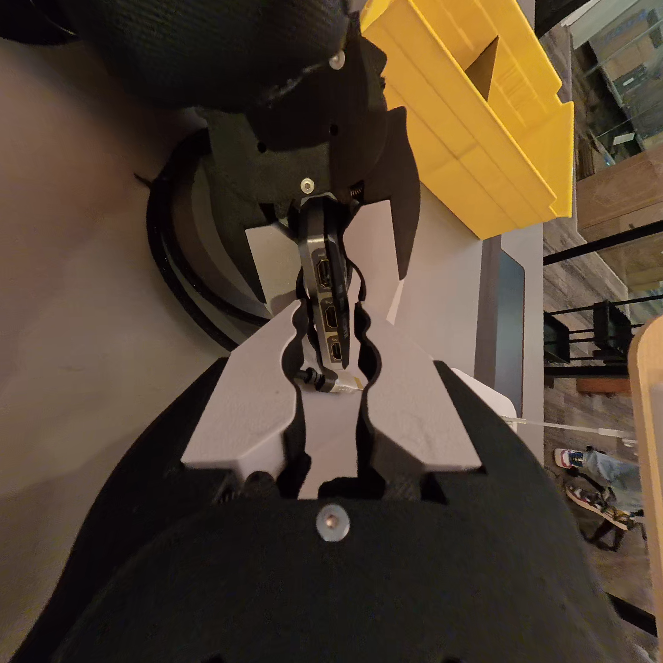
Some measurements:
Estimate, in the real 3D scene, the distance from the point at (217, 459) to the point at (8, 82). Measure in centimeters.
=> About 26 cm apart.
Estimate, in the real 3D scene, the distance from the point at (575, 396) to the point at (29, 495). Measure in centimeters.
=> About 284 cm apart.
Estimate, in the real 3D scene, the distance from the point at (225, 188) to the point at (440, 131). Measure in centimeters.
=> About 27 cm apart.
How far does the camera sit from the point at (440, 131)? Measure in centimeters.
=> Around 29 cm.
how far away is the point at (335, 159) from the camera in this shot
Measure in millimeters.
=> Roughly 116 mm.
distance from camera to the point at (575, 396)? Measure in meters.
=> Approximately 2.11 m.
